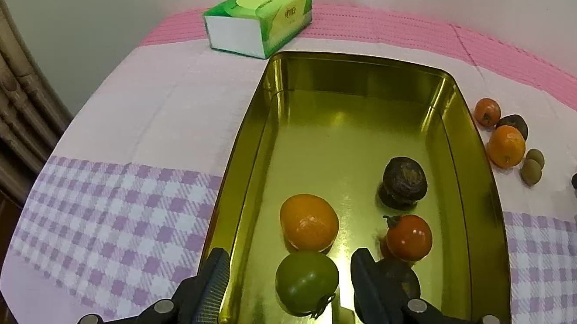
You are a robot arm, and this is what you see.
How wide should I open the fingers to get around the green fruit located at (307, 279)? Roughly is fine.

0.03 m.

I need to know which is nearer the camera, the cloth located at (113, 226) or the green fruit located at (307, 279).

The green fruit.

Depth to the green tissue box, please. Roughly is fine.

0.27 m.

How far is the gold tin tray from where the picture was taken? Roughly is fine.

0.24 m.

